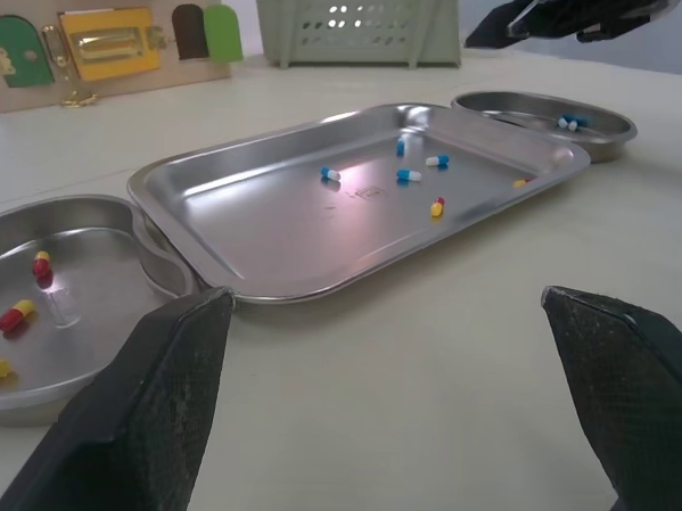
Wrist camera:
Give me the depth of the surface at x=395, y=502.
[A] 15 cm [B] 27 cm
[A]
Estimate depth: the surface at x=433, y=337.
[A] 21 cm [B] 8 cm [C] 4 cm [D] 13 cm
[A]
How far does the camera sit from the surface at x=206, y=298?
[A] 5 cm [B] 9 cm [C] 24 cm [D] 15 cm
[B]
Is it the surface at x=97, y=278 or the surface at x=74, y=231 that's closer to the camera?
[A] the surface at x=97, y=278 [B] the surface at x=74, y=231
[A]
I wonder if the surface at x=205, y=202 is further away from the camera than the surface at x=327, y=29.
[A] Yes [B] No
[B]
So how far is the surface at x=74, y=231 from the surface at x=395, y=502?
[A] 12 cm [B] 26 cm
[B]
